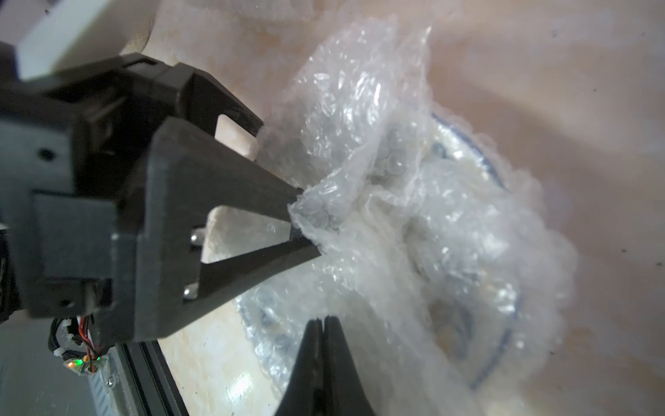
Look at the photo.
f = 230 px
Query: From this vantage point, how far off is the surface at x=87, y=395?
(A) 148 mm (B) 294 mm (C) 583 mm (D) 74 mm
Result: (B) 294 mm
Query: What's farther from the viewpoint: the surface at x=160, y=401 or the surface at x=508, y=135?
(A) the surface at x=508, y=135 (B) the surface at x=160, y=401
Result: (B) the surface at x=160, y=401
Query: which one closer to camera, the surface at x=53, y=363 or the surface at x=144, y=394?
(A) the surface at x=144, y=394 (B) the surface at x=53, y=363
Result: (A) the surface at x=144, y=394
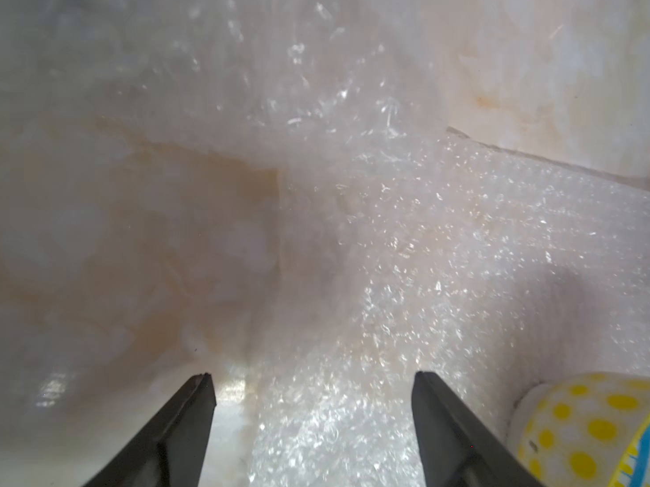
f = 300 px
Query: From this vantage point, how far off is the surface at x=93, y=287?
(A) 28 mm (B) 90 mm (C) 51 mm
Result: (B) 90 mm
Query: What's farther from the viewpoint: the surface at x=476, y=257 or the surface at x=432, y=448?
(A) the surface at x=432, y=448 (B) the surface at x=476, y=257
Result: (B) the surface at x=476, y=257
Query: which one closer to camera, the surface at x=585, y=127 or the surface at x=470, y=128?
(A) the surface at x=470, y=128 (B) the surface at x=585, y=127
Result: (A) the surface at x=470, y=128
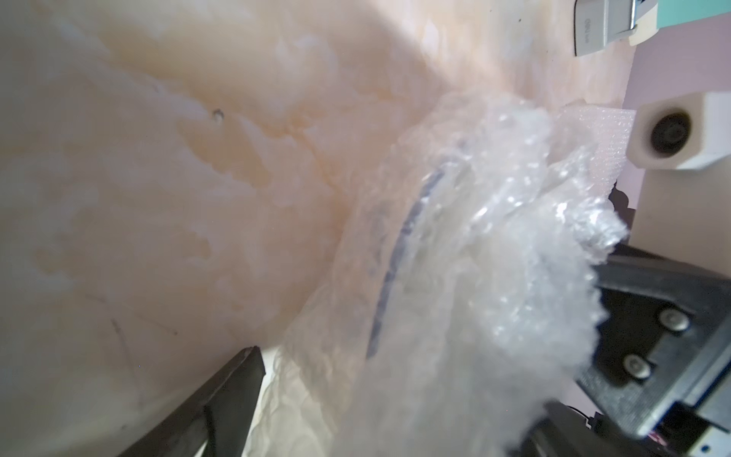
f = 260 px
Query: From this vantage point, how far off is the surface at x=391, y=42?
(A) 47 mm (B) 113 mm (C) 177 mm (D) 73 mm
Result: (B) 113 mm
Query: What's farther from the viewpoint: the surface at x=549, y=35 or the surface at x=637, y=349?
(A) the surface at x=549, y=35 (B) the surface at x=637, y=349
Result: (A) the surface at x=549, y=35
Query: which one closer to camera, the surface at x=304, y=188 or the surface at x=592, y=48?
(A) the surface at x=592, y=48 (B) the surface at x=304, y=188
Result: (B) the surface at x=304, y=188
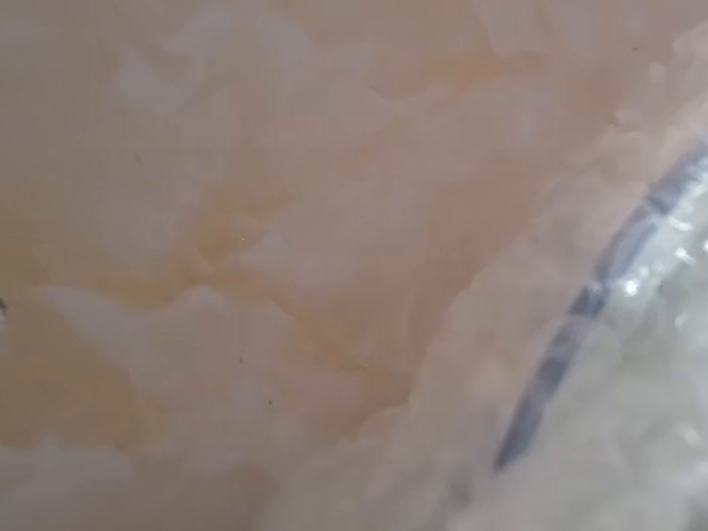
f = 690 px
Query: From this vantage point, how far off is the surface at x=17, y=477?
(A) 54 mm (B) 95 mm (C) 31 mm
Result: (B) 95 mm
